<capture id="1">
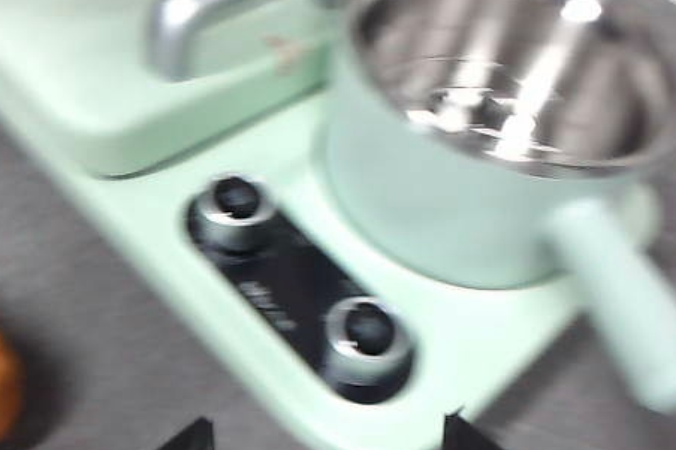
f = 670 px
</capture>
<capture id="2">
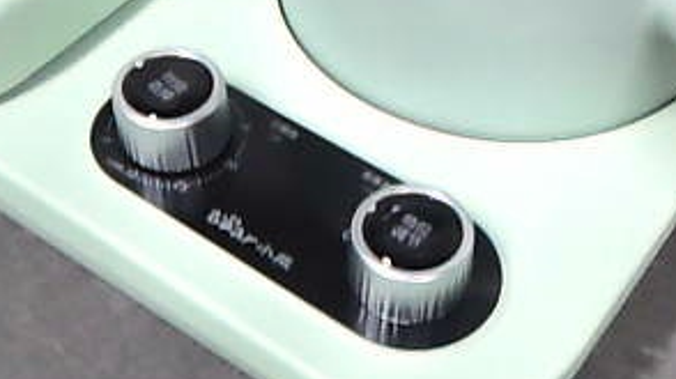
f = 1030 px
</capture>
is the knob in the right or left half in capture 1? left
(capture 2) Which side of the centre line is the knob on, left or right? left
